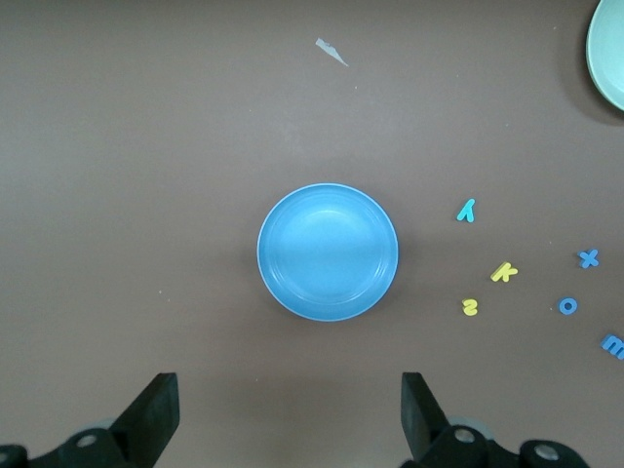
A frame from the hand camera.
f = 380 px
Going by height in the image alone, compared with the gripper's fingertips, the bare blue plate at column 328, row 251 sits higher.
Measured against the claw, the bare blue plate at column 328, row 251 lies right.
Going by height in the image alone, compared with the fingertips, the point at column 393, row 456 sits lower.
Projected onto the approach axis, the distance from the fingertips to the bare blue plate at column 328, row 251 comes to 39 cm.
